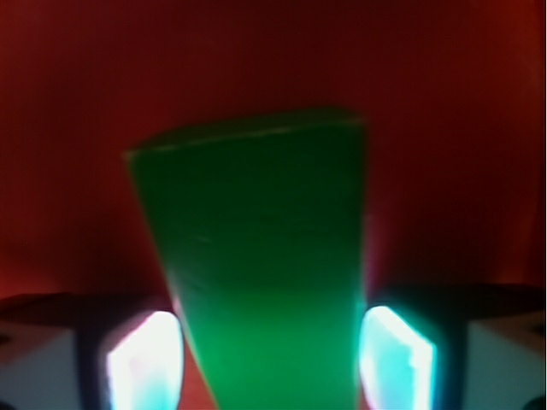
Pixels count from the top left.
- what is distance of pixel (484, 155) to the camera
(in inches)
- ~2.5in
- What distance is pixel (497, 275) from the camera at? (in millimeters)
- ~76mm
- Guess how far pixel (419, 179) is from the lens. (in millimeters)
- ~67mm
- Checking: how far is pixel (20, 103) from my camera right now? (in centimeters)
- ~6.4cm
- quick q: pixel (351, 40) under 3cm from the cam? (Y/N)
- N
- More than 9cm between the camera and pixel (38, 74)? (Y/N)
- N
